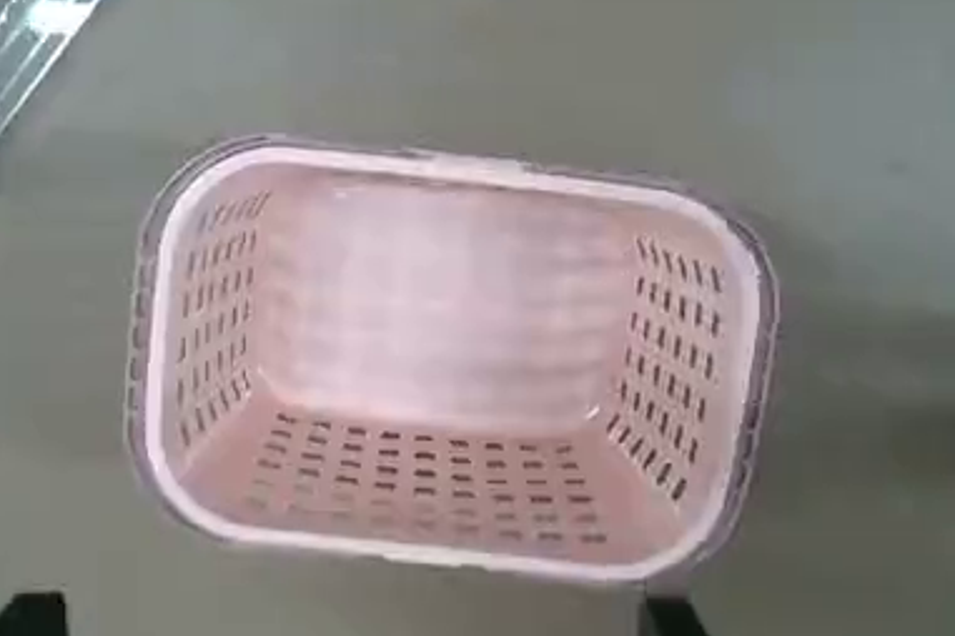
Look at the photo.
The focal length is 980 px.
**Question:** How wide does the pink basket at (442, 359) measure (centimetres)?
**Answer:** approx. 20cm

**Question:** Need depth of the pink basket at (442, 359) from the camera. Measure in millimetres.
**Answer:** approx. 630mm

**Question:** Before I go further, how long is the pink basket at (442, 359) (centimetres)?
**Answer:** approx. 30cm

